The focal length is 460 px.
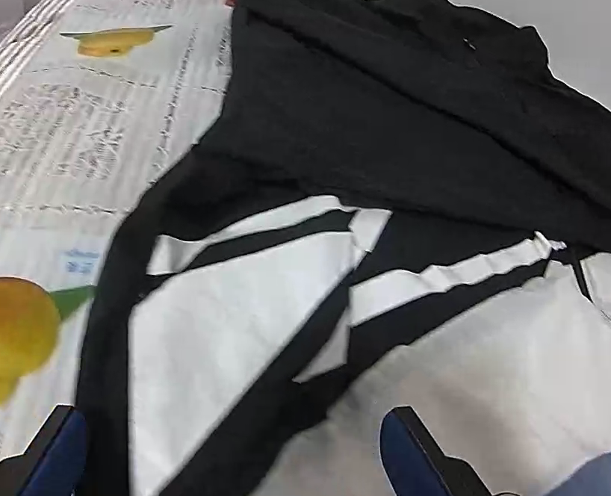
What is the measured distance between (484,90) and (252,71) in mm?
241

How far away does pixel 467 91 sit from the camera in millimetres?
376

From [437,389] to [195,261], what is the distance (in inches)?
4.41

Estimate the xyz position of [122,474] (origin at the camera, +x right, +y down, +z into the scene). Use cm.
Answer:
(-4.7, 6.0, 10.4)

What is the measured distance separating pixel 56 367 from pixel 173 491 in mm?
72

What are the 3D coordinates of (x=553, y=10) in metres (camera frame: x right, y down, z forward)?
(0.333, -0.309, 0.478)

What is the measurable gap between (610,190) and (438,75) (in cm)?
20.4

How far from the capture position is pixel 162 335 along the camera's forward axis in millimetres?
138

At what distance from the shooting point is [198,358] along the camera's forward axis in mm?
136

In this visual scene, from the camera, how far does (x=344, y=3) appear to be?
398 millimetres

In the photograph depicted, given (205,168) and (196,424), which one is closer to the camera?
(196,424)

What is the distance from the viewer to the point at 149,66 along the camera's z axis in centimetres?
28.2

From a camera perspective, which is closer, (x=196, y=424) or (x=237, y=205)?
(x=196, y=424)

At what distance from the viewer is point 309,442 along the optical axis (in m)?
0.157

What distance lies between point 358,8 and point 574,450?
406 mm

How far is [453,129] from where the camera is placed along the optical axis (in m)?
0.323

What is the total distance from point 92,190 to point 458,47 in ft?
1.375

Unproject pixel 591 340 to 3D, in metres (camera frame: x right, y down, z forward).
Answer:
(0.158, 0.045, 0.212)

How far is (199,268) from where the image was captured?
0.164 m

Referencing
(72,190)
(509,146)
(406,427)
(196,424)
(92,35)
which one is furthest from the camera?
(509,146)

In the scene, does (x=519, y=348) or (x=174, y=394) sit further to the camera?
(x=519, y=348)

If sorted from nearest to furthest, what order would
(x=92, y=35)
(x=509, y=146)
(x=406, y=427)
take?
(x=406, y=427) → (x=92, y=35) → (x=509, y=146)

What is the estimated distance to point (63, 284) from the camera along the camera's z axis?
16.7 centimetres
